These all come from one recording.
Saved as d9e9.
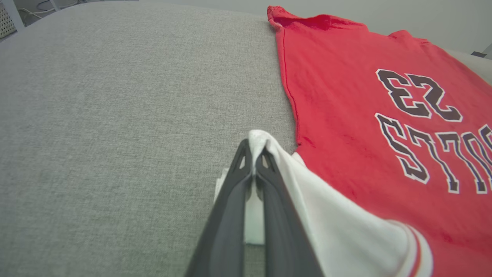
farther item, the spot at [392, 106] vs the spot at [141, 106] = spot at [392, 106]
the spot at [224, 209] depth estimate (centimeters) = 6.4
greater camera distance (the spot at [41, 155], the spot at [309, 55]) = spot at [309, 55]
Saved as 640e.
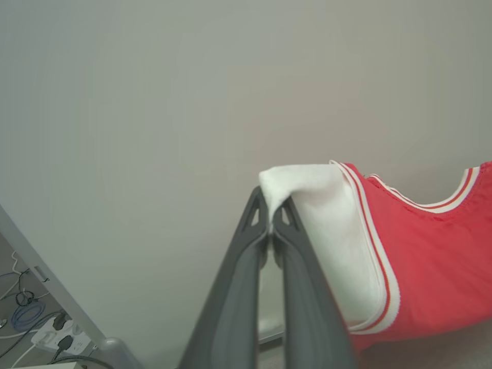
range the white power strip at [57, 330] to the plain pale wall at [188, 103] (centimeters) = 91.8
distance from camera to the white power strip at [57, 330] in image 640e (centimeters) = 81.0
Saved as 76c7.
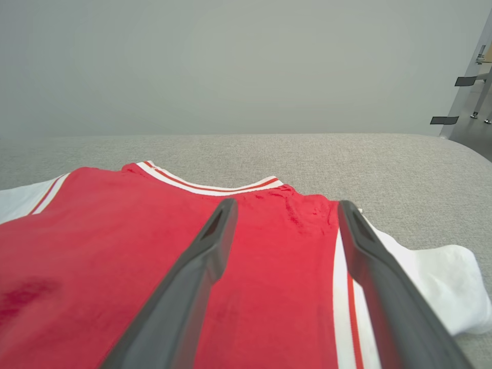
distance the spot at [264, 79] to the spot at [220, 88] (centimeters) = 9.9
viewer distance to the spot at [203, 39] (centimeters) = 50.7
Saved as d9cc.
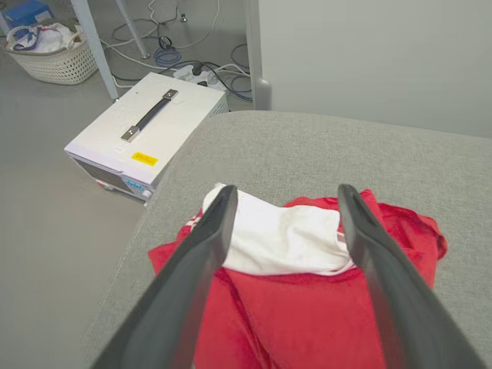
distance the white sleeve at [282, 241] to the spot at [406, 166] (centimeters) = 21.2
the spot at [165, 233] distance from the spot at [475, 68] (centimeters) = 60.9
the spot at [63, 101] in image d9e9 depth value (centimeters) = 15.5
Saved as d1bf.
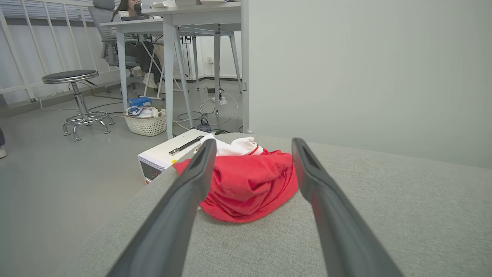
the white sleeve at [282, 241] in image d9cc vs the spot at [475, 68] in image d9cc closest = white sleeve at [282, 241] in image d9cc
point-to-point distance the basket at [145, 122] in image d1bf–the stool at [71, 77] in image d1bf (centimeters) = 57.1
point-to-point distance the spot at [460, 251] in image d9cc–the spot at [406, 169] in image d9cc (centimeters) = 10.6
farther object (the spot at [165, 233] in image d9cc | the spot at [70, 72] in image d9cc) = spot at [70, 72] in image d9cc
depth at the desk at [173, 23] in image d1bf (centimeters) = 94.7
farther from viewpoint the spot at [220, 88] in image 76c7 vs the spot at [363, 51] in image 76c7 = spot at [220, 88] in image 76c7
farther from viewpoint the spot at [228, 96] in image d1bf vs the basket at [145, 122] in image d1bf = spot at [228, 96] in image d1bf
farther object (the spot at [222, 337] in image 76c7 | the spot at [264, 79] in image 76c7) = spot at [264, 79] in image 76c7
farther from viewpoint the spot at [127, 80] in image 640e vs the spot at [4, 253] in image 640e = spot at [4, 253] in image 640e
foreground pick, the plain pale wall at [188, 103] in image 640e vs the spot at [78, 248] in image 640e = plain pale wall at [188, 103] in image 640e
